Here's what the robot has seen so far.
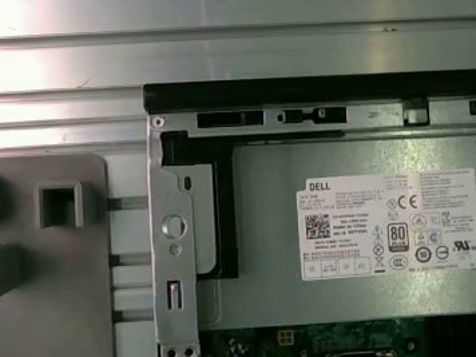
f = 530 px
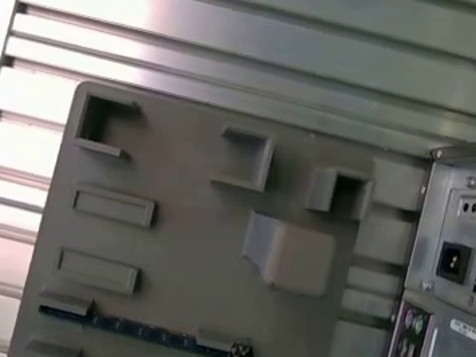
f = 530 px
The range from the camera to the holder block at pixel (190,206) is 14.6 inches.
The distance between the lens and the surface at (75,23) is 14.7 inches.
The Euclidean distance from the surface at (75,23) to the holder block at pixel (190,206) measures 6.2 inches.
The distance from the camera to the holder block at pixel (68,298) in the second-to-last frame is 14.2 inches.
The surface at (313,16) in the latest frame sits 15.3 inches from the camera.
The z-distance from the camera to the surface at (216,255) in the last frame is 14.7 inches.
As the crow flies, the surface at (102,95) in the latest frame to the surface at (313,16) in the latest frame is 6.5 inches.
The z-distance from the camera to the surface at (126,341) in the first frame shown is 14.6 inches.
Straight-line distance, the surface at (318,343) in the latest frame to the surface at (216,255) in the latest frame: 3.8 inches.
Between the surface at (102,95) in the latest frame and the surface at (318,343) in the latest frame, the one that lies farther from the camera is the surface at (318,343) in the latest frame.
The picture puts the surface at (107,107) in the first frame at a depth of 14.7 inches.
